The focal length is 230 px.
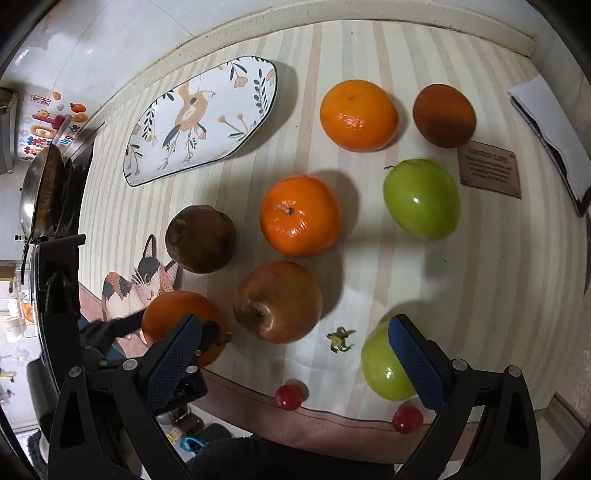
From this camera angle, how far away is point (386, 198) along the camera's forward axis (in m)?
0.14

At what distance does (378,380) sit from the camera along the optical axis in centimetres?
12.8

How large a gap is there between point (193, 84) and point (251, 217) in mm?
222

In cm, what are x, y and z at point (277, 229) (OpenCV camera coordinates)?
(-1.1, -1.4, 15.4)

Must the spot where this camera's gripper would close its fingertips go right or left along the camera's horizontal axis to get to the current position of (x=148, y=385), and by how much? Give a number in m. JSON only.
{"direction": "left", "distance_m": 0.053}

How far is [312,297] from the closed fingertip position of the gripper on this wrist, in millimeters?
25

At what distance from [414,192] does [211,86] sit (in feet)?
0.91

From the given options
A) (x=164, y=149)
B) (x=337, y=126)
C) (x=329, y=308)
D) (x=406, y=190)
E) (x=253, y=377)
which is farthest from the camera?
(x=164, y=149)

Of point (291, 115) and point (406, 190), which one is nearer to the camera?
point (406, 190)

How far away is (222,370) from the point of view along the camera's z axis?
21.7 centimetres

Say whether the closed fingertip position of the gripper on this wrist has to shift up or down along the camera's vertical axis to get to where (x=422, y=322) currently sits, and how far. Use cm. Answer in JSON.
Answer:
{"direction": "down", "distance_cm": 2.1}

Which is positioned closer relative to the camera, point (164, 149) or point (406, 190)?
point (406, 190)

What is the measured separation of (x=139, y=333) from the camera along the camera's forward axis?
0.27 meters

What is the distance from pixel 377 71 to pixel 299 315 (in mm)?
245

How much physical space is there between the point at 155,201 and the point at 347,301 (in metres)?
0.27

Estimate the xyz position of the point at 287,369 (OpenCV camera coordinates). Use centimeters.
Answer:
(-0.6, 11.0, 19.2)

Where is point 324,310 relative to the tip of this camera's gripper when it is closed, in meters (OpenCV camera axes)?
(0.024, 0.012, 0.054)

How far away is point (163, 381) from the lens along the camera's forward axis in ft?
0.23

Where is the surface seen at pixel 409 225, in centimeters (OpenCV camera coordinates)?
(7.5, -1.6, 13.4)

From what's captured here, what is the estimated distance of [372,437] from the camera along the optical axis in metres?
0.16

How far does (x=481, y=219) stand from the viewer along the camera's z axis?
0.14 metres

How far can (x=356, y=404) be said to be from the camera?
6.63 inches

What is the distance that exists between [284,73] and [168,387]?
298mm

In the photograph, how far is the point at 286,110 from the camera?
7.99 inches

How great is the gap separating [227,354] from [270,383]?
54mm

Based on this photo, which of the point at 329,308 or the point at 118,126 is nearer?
the point at 329,308

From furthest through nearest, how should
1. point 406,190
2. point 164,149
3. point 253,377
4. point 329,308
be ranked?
point 164,149 > point 253,377 > point 329,308 > point 406,190
